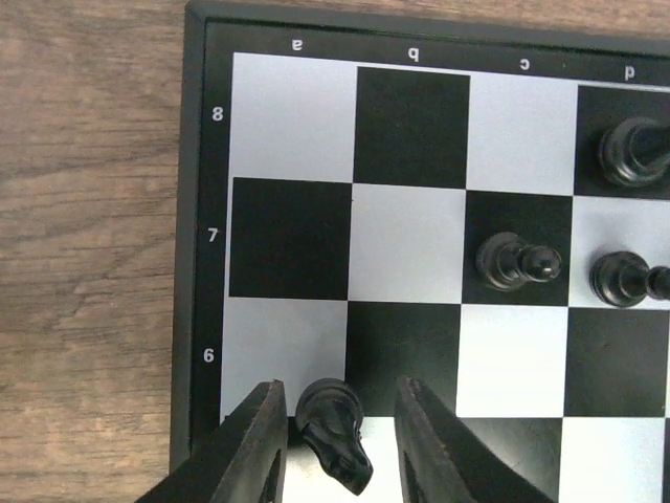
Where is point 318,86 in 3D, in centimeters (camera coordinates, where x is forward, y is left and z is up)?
(11.0, 0.5, 4.5)

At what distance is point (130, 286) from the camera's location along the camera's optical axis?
122 millimetres

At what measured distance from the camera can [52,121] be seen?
0.393ft

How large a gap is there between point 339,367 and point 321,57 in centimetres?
8.4

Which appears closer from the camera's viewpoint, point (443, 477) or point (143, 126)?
point (443, 477)

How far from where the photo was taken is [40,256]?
0.12 metres

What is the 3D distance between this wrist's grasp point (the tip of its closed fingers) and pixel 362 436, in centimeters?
2.3

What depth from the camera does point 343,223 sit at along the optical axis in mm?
111

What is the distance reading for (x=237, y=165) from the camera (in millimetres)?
108

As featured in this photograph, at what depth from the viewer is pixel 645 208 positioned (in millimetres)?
118

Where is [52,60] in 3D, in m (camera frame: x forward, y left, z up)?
(0.120, 0.084, 0.057)

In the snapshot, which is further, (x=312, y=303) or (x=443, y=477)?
(x=312, y=303)

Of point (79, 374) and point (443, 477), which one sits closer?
point (443, 477)

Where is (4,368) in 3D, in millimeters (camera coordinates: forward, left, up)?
(119, 98, -33)

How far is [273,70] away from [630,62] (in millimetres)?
102

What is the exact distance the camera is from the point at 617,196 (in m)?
0.12

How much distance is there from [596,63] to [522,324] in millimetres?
77

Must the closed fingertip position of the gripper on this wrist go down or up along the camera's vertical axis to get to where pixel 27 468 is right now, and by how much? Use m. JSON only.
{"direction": "down", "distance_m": 0.029}

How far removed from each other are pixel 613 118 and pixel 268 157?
99mm

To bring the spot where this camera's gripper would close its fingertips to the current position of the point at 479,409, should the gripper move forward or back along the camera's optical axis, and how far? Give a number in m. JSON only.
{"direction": "forward", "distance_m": 0.019}

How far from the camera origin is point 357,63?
0.11m

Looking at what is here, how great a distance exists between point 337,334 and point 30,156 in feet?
0.34

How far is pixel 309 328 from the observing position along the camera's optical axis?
0.11 meters

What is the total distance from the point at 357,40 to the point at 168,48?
0.190 ft

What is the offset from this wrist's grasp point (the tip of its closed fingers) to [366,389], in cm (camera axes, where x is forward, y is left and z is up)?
(1.7, -0.7, -0.2)
